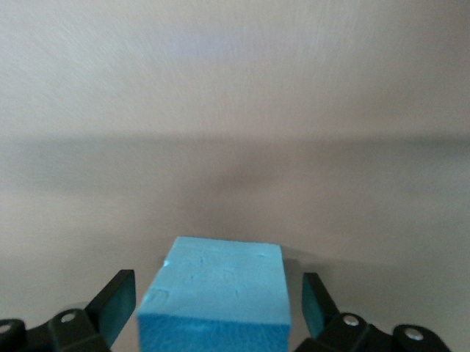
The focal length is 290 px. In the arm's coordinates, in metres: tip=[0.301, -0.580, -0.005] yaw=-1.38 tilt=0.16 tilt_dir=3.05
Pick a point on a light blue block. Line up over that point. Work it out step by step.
Light blue block: at (217, 297)
Going straight down, the gripper lands at: (219, 286)
Gap right in the image: about 0.005 m
Gap up in the image: about 0.026 m (as if seen from straight overhead; perspective puts the point's pixel below the landing spot)
Image right, in the arm's axes = (cos(yaw), sin(yaw)) = (cos(-1.38), sin(-1.38)) = (0.190, -0.982)
Image up, in the arm's axes = (-sin(yaw), cos(yaw)) = (0.982, 0.190)
Move = gap right * image right + gap up * image up = 0.005 * (0.190, -0.982) + 0.026 * (0.982, 0.190) = (0.026, 0.000) m
New position = tip + move = (0.301, -0.580) + (0.026, 0.000) = (0.327, -0.580) m
Length of the move = sqrt(0.026^2 + 0.000^2) = 0.026 m
Lined up before the move (within 0.02 m)? 0.026 >= 0.02, so no
